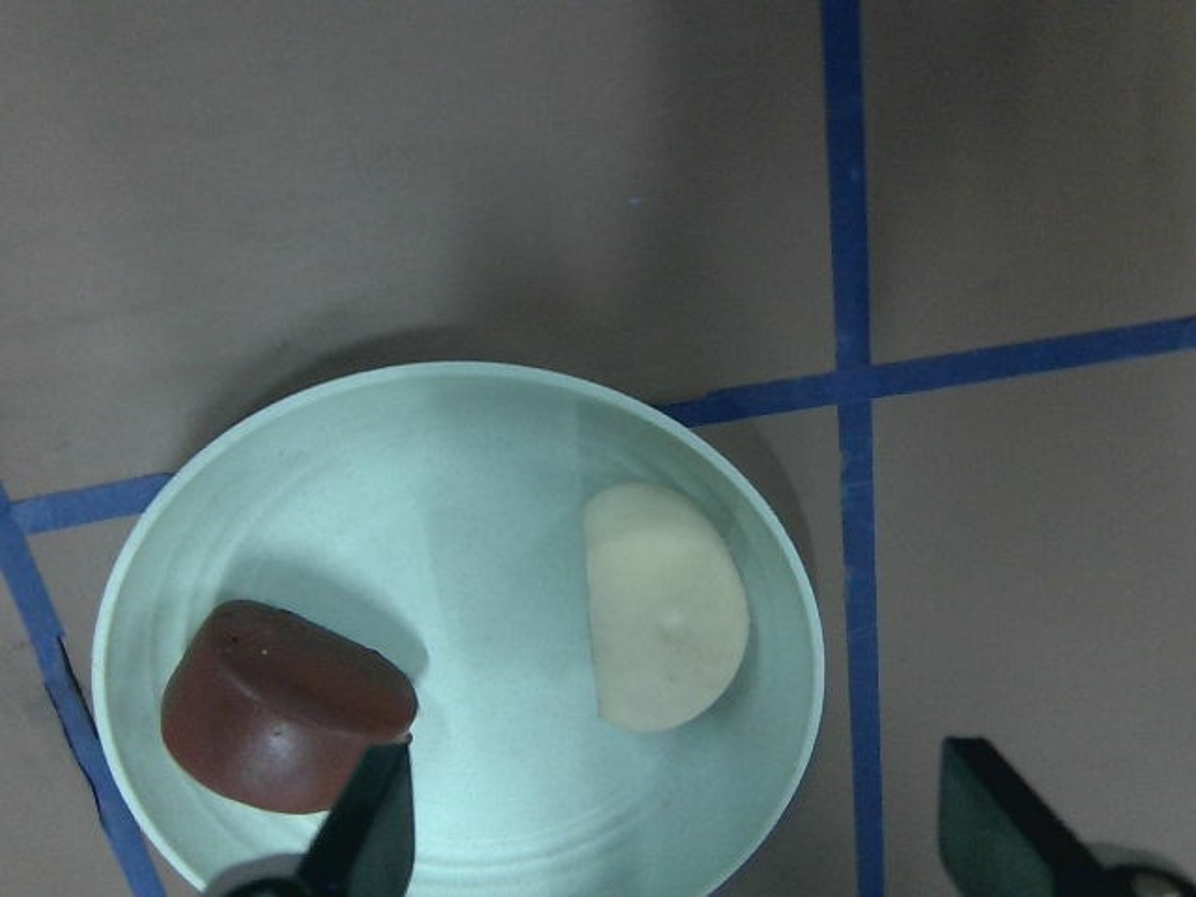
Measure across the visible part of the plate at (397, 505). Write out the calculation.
Actual size ≈ 19.1 cm
Edges: (98, 629), (819, 629)
Size in the image = 819 - 98 = 721 px
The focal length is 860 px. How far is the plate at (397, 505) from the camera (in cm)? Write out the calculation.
Depth = focal length * actual size / size in the image = 860 * 19.1 / 721 = 22.8 cm
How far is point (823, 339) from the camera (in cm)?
24.1
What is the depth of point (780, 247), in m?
0.232
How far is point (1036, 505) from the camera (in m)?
0.264
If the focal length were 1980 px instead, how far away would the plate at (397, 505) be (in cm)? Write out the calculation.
Depth = focal length * actual size / size in the image = 1980 * 19.1 / 721 = 52.5 cm
